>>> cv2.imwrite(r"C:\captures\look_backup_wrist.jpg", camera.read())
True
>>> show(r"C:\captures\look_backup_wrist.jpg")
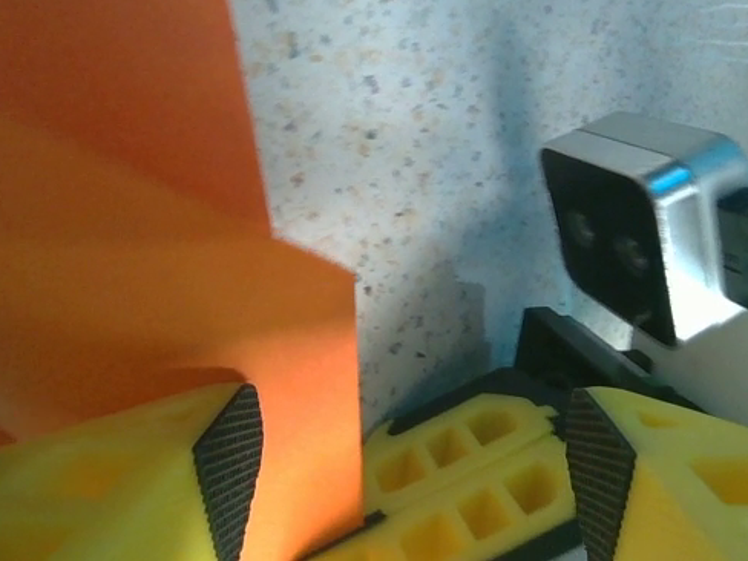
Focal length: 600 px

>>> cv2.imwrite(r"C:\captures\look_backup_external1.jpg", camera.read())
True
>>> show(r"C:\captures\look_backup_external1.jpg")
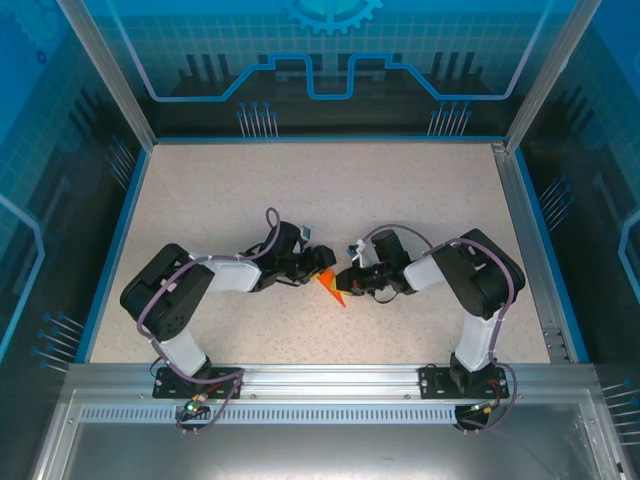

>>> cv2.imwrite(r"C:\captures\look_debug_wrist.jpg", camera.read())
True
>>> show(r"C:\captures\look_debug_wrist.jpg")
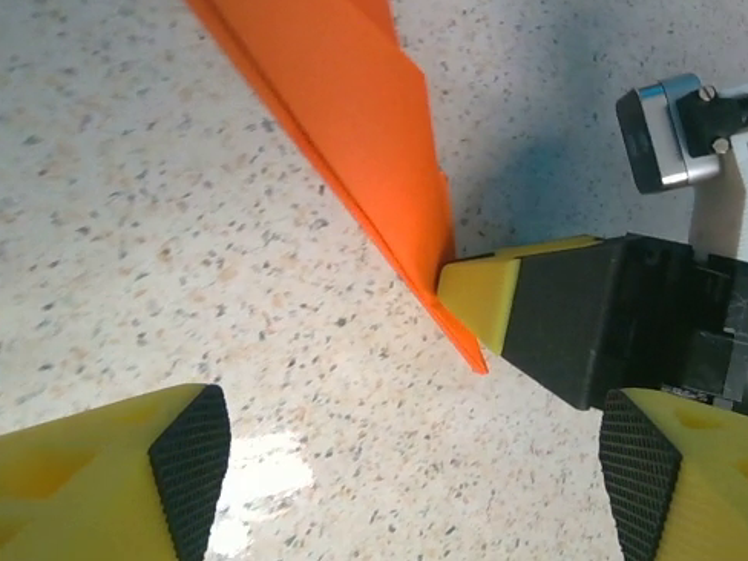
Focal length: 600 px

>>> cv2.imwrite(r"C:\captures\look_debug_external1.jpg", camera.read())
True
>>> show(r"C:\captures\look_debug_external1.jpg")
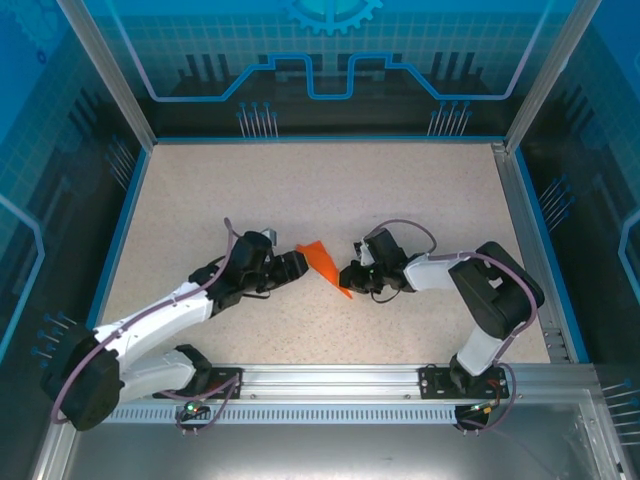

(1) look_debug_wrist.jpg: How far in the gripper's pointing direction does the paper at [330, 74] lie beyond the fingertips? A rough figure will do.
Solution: Along the gripper's pointing direction, the paper at [330, 74] lies ahead of the fingertips by 132 mm.
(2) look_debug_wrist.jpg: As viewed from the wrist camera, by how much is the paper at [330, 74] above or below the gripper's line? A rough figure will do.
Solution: From the hand camera's perspective, the paper at [330, 74] is offset from the gripper centerline by 17 mm up.
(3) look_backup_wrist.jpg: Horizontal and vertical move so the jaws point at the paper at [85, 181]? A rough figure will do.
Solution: Depth aside, aligning with the paper at [85, 181] needs a move of 45 mm to the left and 38 mm up.
